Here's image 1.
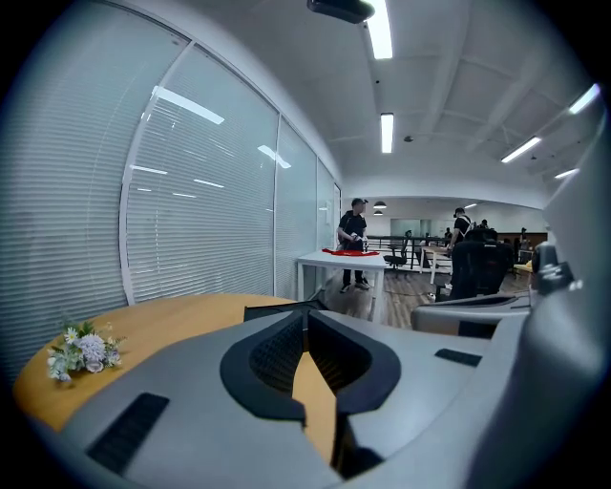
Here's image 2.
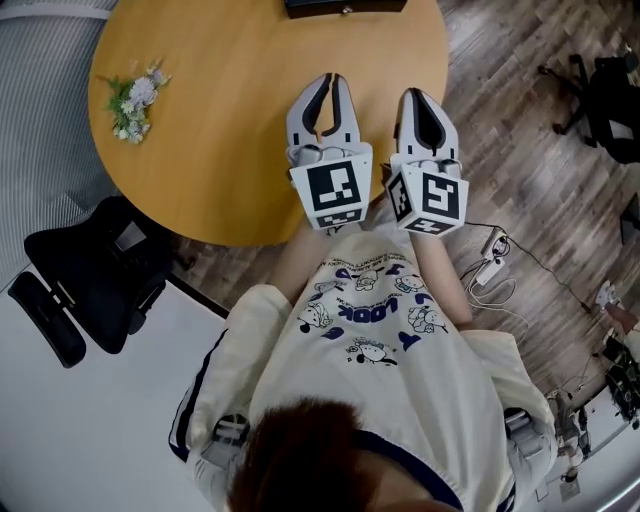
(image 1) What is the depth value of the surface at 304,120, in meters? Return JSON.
{"result_m": 1.77}
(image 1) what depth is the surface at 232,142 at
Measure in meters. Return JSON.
{"result_m": 0.84}
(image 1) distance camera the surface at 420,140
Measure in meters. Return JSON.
{"result_m": 2.65}
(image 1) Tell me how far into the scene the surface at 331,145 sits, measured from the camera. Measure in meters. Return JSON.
{"result_m": 3.02}
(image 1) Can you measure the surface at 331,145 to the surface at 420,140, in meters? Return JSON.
{"result_m": 2.41}
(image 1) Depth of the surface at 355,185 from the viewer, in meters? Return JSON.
{"result_m": 4.04}
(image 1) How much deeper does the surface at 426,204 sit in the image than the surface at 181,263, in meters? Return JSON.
{"result_m": 3.46}
